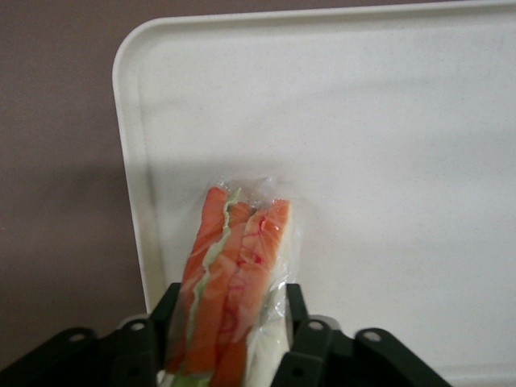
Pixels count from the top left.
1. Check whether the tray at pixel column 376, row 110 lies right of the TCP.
Yes.
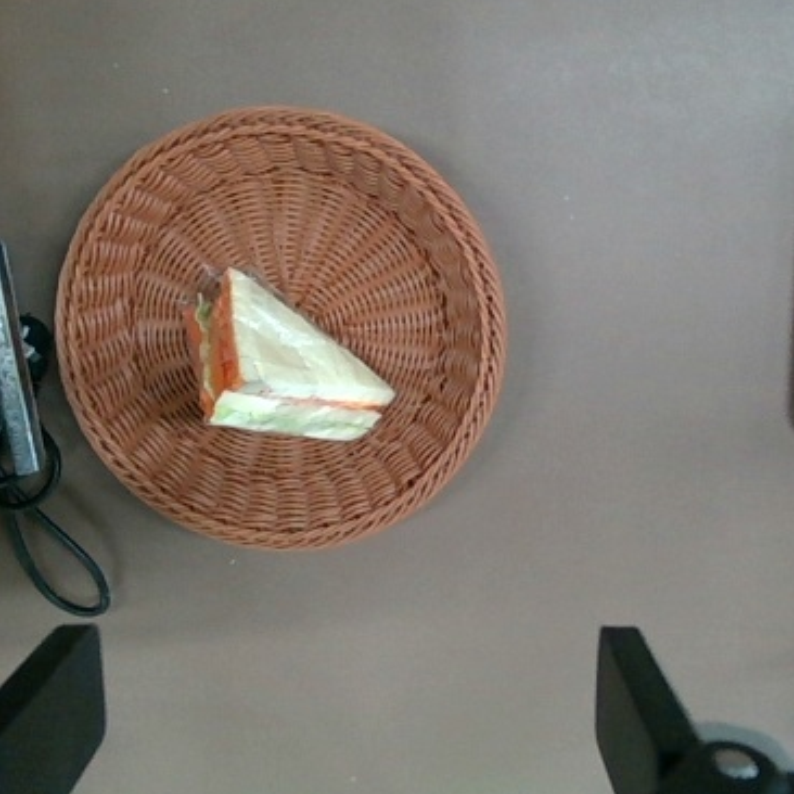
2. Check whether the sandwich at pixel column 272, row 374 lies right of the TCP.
No.
